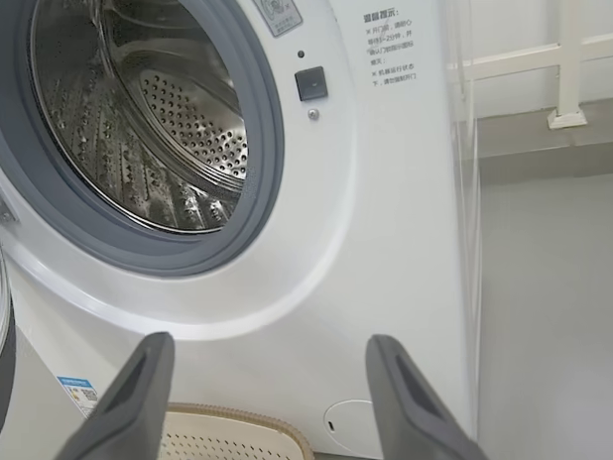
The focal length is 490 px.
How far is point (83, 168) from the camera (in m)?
0.583
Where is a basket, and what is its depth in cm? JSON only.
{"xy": [236, 441], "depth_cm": 56.0}
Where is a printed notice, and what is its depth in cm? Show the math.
Location: (390, 28)
Opposite edges: (386, 8), (394, 85)
Apparent span = sqrt((394 - 386)^2 + (85 - 8)^2) = 77 px
True span: about 4.6 cm
Depth = focal length * true span / apparent span = 490 * 4.6 / 77 = 29.3 cm
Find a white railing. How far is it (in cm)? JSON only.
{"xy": [505, 64], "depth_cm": 94.8}
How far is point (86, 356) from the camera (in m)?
0.658
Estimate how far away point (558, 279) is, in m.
0.753
